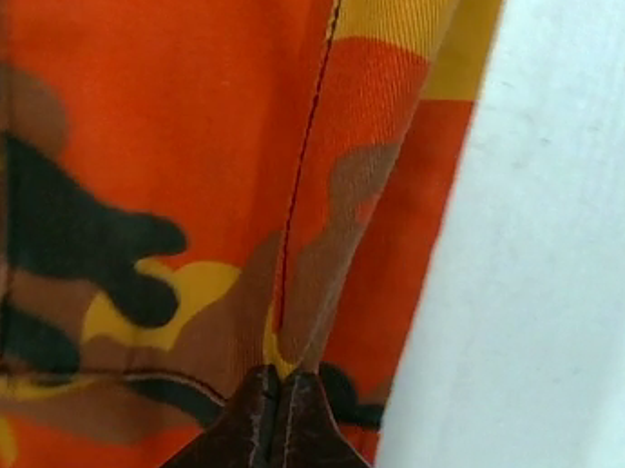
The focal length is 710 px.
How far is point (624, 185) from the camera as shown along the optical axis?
0.622 feet

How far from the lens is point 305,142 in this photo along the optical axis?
0.513 ft

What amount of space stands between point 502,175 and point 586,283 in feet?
0.135

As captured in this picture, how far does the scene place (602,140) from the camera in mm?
185

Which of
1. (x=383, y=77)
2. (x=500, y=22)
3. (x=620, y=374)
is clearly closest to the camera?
(x=383, y=77)

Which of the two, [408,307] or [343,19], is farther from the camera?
[408,307]

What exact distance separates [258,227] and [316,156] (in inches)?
1.03

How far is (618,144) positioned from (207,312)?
0.114 m

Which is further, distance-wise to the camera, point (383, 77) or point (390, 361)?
point (390, 361)

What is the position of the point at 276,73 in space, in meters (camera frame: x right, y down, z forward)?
(-0.008, -0.035, 0.163)

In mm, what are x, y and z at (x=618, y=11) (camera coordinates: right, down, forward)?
(74, -54, 178)

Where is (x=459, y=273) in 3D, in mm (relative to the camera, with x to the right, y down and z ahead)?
(38, 10, 187)

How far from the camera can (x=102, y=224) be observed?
0.541ft

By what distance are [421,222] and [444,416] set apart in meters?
0.058

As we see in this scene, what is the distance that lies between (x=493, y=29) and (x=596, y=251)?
0.066 m

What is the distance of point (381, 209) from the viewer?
0.175m

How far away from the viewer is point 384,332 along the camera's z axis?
0.598 feet

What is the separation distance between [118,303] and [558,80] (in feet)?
0.395

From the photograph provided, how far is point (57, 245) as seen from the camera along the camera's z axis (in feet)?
0.541

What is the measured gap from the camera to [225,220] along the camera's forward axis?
0.553ft

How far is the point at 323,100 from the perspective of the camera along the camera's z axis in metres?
0.150

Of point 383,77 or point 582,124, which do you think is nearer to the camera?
point 383,77

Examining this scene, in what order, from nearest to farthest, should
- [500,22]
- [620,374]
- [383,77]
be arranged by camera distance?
[383,77]
[500,22]
[620,374]
